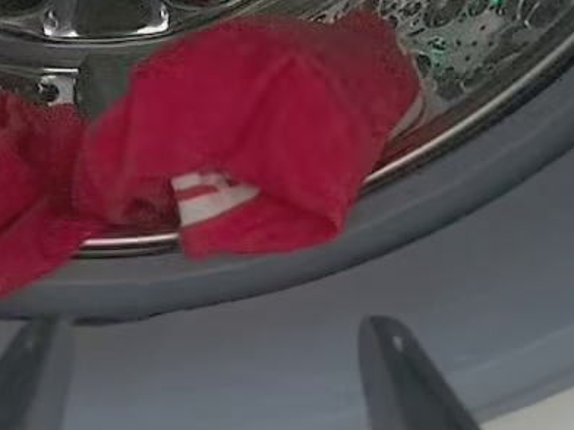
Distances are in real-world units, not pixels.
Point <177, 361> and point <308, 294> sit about 3 cm from each other.
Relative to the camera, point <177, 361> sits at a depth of 16 cm.
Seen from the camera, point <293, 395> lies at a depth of 15 cm.
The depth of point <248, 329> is 16 cm.
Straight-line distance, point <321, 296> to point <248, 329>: 2 cm.
